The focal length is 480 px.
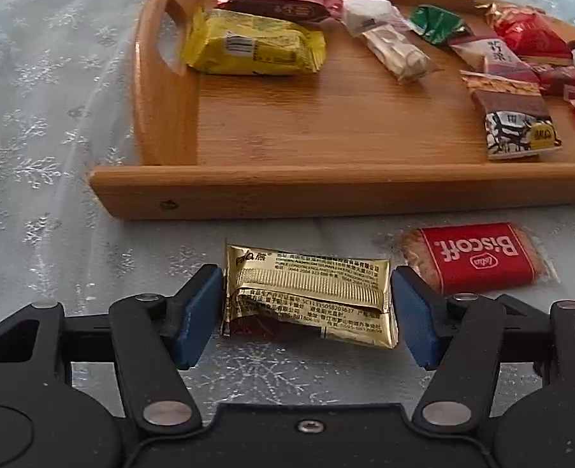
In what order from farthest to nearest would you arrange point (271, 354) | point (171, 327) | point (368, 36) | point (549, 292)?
point (368, 36) → point (549, 292) → point (271, 354) → point (171, 327)

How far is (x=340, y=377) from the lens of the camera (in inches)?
6.30

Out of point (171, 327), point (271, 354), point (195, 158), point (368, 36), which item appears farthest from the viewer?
point (368, 36)

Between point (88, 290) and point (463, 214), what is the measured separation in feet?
0.556

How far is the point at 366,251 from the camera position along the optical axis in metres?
0.200

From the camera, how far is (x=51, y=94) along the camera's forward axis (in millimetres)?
244

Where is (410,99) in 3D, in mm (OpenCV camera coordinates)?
(74, -80, 272)

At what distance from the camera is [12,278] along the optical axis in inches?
6.52

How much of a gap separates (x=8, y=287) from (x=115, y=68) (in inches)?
6.17

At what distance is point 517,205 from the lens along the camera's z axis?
0.221 meters

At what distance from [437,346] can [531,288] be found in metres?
0.120

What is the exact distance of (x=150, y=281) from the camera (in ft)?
0.585

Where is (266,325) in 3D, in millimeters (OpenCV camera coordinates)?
(-7, 32, 162)

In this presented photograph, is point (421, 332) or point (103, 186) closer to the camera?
point (421, 332)

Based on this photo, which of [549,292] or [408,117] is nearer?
[549,292]

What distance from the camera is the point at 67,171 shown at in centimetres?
20.7

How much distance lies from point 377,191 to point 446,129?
8.5cm

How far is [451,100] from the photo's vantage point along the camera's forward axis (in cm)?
27.5

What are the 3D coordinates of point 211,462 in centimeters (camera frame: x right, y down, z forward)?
(-1.0, 3.0, 5.6)

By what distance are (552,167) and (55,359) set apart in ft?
0.741

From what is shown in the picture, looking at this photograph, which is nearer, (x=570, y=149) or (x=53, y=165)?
(x=53, y=165)

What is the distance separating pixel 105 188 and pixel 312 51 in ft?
0.512

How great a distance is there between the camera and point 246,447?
59 millimetres
